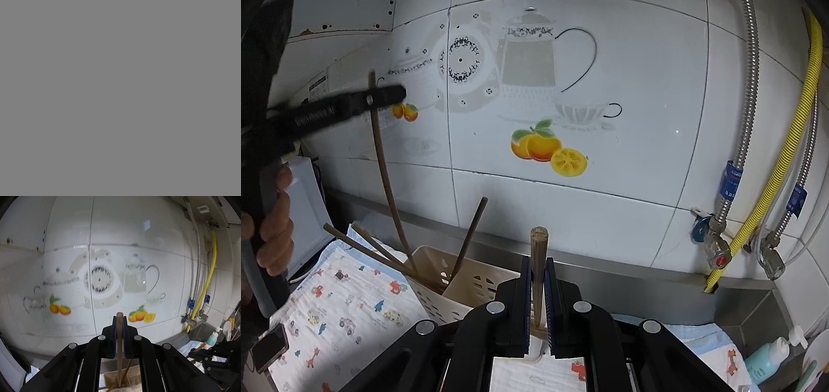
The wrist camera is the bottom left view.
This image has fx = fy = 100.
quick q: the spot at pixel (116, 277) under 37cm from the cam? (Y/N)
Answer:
Y
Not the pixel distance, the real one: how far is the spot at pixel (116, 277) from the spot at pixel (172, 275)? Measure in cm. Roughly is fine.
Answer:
I get 20cm.
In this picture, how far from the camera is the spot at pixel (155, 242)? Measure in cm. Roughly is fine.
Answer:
24cm, roughly.
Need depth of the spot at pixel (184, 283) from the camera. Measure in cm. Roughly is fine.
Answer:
That's 31cm.
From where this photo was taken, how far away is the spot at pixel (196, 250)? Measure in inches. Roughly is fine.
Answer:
About 12in from the camera.
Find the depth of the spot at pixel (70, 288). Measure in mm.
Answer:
The depth is 212mm.
